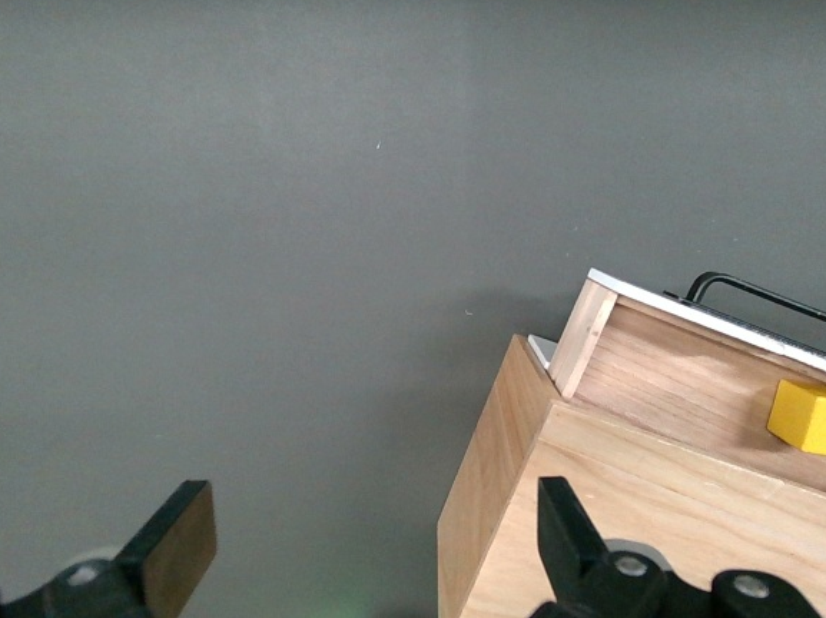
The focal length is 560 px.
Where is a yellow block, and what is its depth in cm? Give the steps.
Pixel: (819, 419)
Opposite edges: (813, 452), (825, 385)
Size in pixels = √((825 - 813)² + (452 - 385)²) = 68 px
Physical size ≈ 5.8 cm
Distance = focal length × physical size / size in pixels = 560 × 5.8 / 68 = 47.8 cm
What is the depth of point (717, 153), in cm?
57.4
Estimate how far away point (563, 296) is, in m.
0.610
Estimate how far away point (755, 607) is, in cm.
9.1
